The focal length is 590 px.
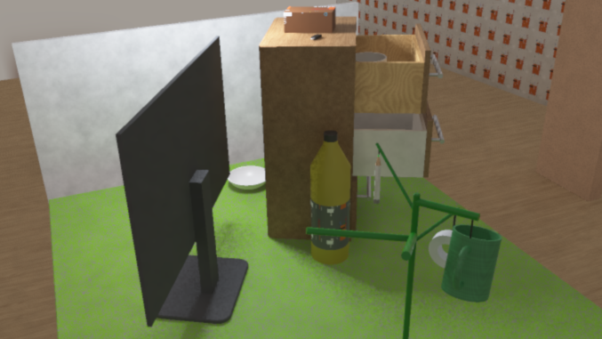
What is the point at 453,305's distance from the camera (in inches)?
49.21

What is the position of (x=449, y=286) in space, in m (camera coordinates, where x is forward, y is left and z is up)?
(0.889, -0.217, -0.172)

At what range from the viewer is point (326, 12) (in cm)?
133.6

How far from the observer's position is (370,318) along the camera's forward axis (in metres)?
1.216

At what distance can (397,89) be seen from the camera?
1306 mm

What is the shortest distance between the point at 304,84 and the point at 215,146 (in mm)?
246

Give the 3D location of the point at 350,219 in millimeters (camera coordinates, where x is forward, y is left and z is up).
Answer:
(1438, -119, -119)

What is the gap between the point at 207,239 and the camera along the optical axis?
1.213 metres

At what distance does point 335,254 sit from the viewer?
136.9 centimetres

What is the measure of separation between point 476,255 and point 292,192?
62.4 centimetres

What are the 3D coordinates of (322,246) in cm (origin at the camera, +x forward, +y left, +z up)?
(136.4, -4.8, -17.6)

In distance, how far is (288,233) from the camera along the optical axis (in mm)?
1472

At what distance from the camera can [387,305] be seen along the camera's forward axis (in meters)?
1.250

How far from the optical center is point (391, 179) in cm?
175.7

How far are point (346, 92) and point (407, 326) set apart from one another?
0.533m

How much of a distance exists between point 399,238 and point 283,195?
1.820ft
